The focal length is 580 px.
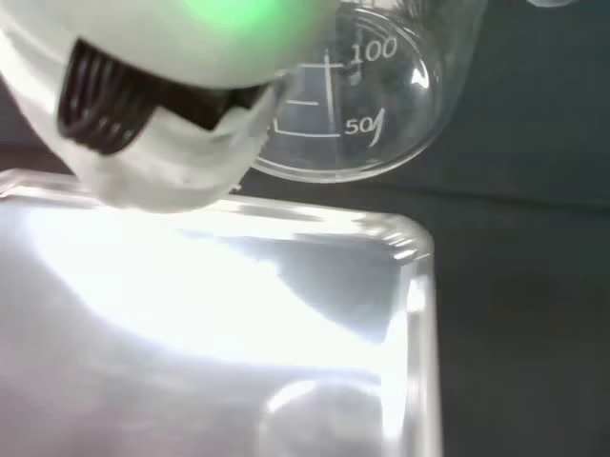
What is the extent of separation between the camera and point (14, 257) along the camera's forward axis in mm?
309

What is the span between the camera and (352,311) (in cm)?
28.0

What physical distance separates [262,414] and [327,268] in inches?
3.48

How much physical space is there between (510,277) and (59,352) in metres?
0.219

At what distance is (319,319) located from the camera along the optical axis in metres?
0.276

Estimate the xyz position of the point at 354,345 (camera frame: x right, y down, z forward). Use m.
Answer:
(0.021, 0.053, 0.265)

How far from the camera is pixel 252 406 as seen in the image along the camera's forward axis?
0.243m

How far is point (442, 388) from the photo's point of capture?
0.813ft

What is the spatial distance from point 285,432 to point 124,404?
0.225ft

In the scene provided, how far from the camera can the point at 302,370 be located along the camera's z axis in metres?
0.255

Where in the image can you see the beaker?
[357, 106]

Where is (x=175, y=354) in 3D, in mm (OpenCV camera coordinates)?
(-59, 56, 262)

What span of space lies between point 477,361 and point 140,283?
6.55 inches

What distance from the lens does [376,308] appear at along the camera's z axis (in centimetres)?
28.1

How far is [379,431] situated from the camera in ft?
0.768

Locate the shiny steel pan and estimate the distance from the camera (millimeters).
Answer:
[229, 333], 270 millimeters
